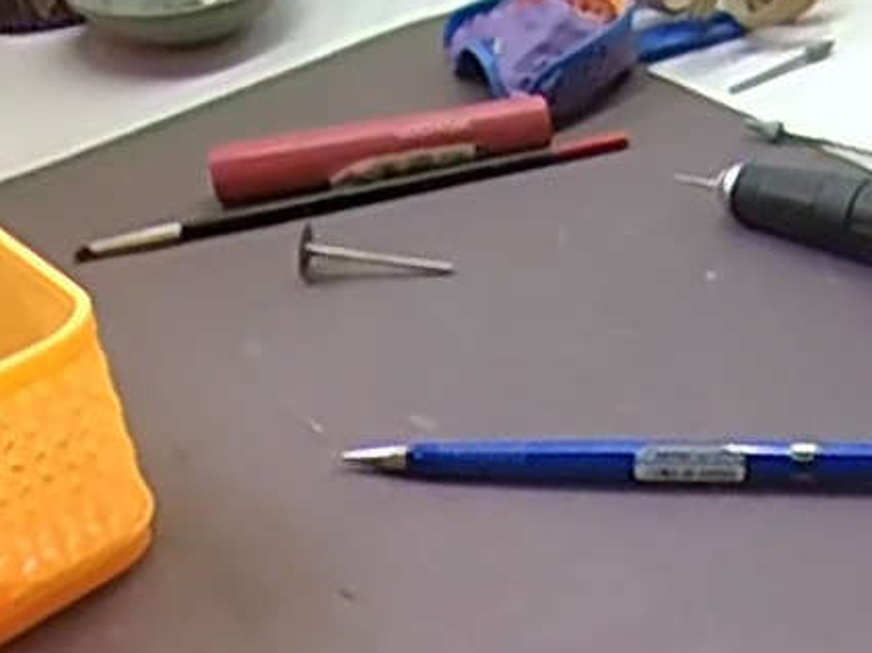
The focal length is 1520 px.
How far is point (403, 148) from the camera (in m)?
0.47
